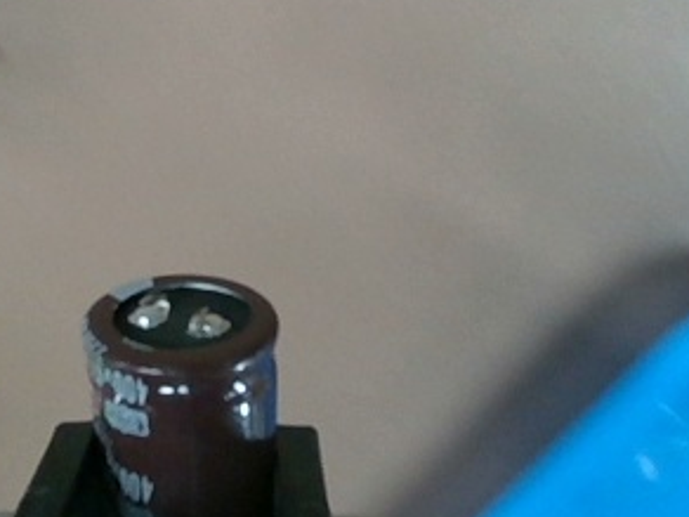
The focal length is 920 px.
The estimated depth of the point at (x=676, y=81) from the camera is 312 mm.
The image puts the point at (x=588, y=171) at a depth of 325 mm.
The distance from the camera to the point at (x=333, y=109) is 315 mm.
The point at (x=546, y=182) appears at a camera distance of 326 mm.
The point at (x=676, y=81) and the point at (x=331, y=371) are 160 mm apart.
The point at (x=515, y=79) appears at a camera distance of 311 mm.
